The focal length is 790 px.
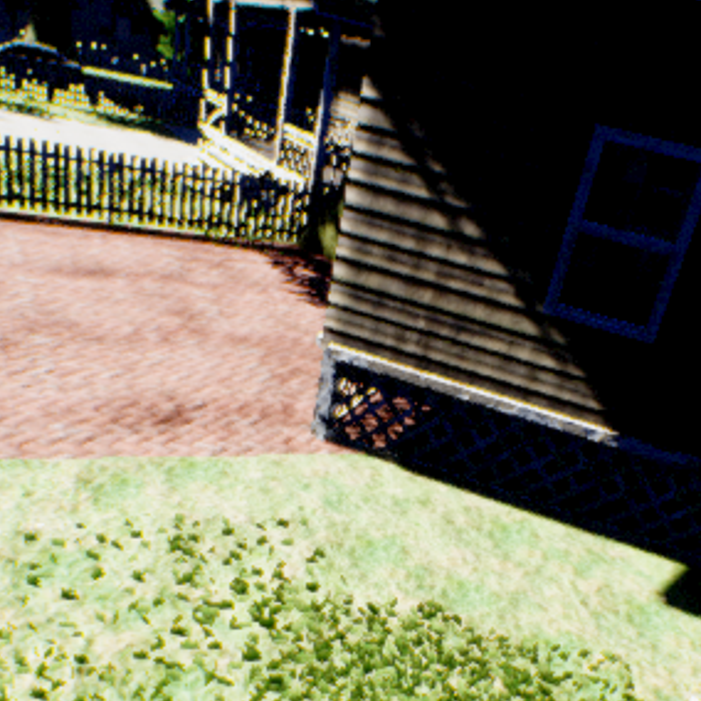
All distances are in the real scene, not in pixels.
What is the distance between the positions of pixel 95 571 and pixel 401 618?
7.30 feet

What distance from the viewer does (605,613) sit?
6.24 meters

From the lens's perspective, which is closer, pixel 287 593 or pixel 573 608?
pixel 287 593

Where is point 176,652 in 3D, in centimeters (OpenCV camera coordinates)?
(-114, 199, 496)

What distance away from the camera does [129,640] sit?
5.01 metres

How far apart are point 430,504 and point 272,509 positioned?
5.28ft

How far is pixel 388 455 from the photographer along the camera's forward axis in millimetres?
8352

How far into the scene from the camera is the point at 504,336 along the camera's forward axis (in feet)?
24.8

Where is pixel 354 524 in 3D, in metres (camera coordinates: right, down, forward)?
(0.04, 1.60, 6.97)

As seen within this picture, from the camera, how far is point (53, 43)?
5034 cm

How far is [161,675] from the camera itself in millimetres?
4616

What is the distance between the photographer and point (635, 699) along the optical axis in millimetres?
5132

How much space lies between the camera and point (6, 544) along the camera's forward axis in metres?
5.82

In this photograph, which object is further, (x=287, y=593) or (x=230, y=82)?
(x=230, y=82)

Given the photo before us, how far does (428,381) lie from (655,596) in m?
2.95

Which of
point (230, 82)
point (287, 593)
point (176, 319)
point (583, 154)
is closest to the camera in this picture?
point (287, 593)

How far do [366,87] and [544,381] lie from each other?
3.06 metres

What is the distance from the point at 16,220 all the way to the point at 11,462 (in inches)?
368

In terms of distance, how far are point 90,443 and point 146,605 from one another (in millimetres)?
2640

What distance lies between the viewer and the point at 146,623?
205 inches

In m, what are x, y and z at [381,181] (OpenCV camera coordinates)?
(0.32, -1.46, 7.73)

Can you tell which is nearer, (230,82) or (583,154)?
(583,154)

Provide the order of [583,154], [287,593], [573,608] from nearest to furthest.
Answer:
[287,593], [573,608], [583,154]
